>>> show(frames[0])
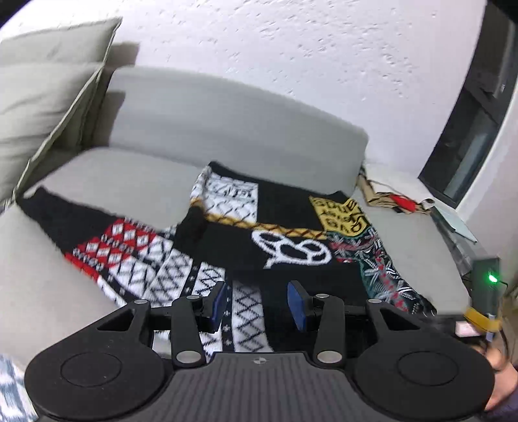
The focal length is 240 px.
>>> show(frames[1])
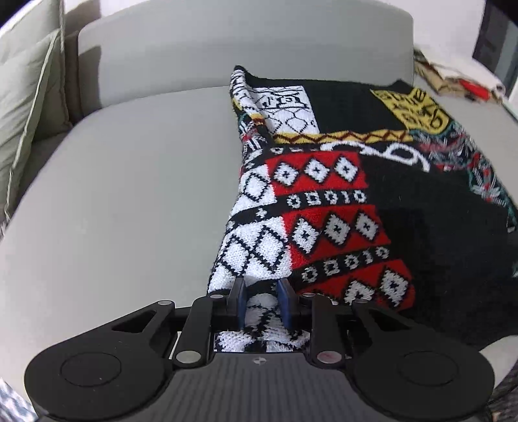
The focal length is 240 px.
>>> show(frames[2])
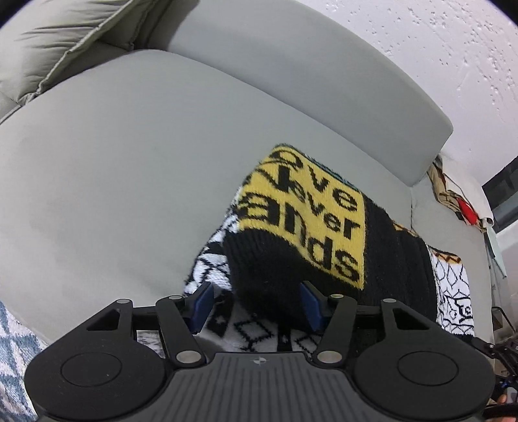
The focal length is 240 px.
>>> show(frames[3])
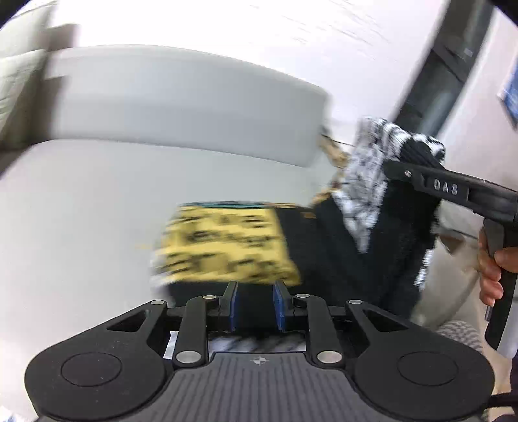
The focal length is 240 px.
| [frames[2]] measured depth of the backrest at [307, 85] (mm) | 484 |
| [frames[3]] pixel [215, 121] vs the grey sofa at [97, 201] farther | pixel [215, 121] |
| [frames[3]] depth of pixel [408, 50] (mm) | 598 |
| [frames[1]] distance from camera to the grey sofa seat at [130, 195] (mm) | 263 |
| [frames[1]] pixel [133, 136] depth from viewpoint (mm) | 339 |
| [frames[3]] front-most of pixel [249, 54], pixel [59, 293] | pixel [59, 293] |
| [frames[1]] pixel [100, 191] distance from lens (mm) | 272 |
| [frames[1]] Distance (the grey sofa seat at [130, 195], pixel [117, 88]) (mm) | 380 |
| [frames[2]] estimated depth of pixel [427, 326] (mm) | 69 |
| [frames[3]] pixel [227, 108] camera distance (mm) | 570 |
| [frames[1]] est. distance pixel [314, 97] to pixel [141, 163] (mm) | 279 |
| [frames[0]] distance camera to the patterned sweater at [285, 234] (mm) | 457 |
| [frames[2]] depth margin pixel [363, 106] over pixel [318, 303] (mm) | 383 |
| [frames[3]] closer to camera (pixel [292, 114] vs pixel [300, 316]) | pixel [300, 316] |
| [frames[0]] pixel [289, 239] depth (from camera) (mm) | 445 |
